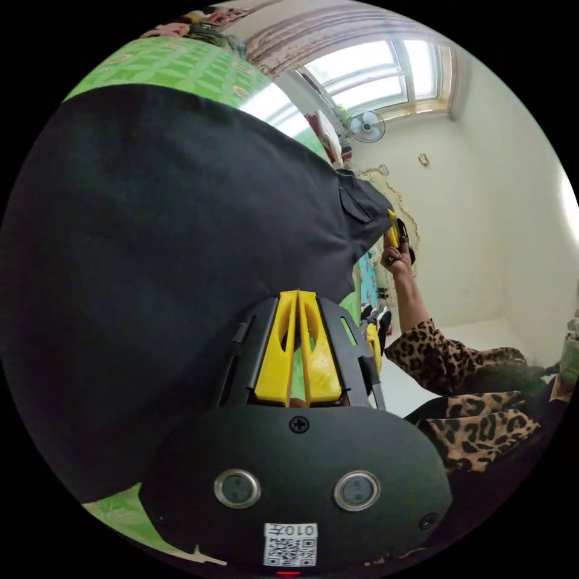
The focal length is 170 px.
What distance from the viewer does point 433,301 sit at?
2339 millimetres

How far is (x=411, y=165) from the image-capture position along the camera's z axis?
177.7 cm

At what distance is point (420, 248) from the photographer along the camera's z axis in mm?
2191

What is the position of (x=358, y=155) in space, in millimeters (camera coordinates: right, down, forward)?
(1135, -2359, 2144)

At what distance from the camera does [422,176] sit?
68.98 inches

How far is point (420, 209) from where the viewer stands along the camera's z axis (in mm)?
1984

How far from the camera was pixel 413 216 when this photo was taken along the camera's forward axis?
6.831 feet

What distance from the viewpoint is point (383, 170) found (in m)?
2.050

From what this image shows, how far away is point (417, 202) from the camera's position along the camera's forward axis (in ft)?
6.439

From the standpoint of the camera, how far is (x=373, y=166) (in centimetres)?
209.3

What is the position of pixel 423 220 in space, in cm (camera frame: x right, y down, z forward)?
(206.5, -118.3, 202.0)
